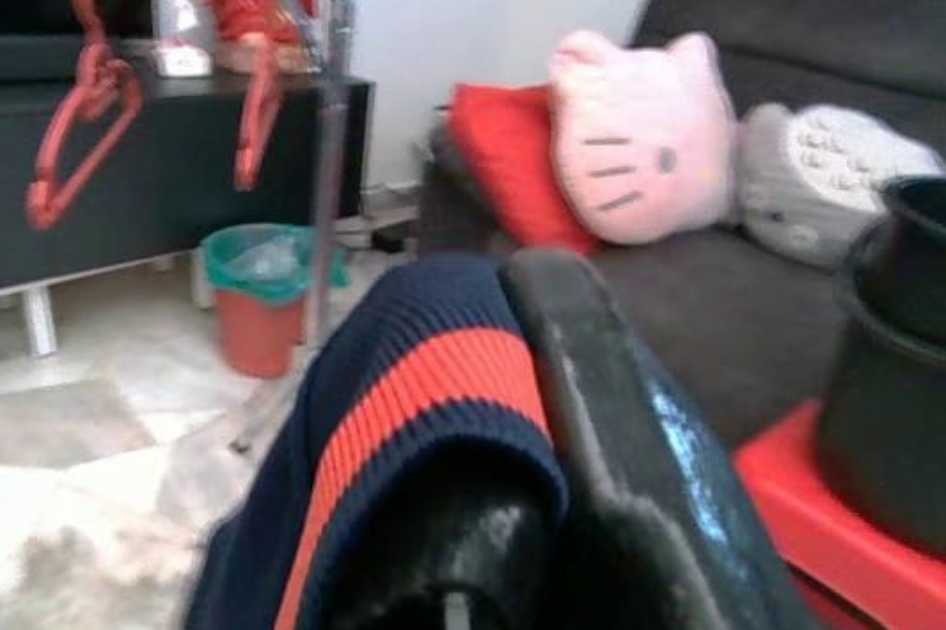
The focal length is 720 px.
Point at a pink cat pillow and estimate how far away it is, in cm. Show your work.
Location: (645, 121)
Endpoints: (642, 50), (642, 242)
Size in pixels = 242 - 50 = 192 px
Real size ≈ 32.5 cm
Depth = focal length × real size / size in pixels = 720 × 32.5 / 192 = 121.9 cm
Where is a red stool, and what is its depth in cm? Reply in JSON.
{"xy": [849, 561], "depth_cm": 67.4}
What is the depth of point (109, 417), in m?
1.322
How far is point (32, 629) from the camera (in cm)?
94.2
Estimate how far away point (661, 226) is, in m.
1.165
